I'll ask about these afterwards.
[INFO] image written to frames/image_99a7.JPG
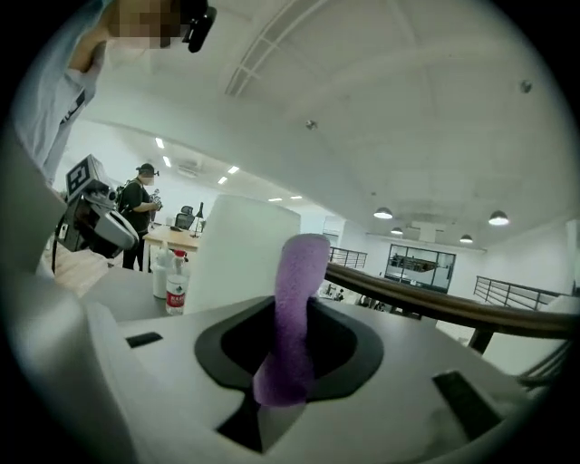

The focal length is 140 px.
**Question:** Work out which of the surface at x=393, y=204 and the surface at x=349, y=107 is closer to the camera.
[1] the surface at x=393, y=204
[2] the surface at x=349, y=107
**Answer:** 2

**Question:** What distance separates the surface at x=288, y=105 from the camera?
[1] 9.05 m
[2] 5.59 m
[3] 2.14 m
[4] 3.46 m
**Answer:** 3

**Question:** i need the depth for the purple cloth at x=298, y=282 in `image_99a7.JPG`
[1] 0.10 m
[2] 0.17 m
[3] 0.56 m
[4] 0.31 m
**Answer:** 1

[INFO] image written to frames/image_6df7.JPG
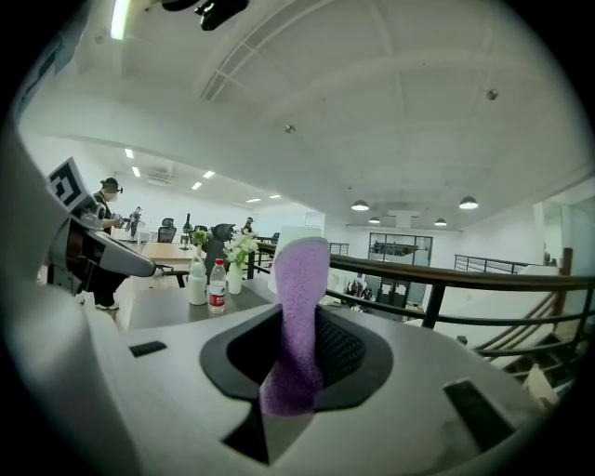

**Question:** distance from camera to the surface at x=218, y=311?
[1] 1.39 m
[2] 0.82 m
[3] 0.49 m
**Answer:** 3

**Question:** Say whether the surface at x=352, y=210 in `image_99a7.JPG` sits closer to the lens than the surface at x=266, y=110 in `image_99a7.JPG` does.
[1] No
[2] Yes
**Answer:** 1

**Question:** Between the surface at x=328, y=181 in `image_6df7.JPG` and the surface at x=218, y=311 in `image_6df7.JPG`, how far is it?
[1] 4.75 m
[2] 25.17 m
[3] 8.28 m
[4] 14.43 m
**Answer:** 1

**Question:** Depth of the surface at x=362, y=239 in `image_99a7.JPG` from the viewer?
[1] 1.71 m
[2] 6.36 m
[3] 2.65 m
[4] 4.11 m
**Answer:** 2

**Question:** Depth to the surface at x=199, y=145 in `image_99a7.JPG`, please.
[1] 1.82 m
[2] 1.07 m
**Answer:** 1

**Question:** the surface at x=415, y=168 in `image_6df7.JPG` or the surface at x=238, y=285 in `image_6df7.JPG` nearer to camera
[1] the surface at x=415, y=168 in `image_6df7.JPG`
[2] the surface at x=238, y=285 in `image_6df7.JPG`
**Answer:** 2

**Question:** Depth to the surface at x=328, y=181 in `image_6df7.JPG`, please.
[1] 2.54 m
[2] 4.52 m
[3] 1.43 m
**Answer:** 2

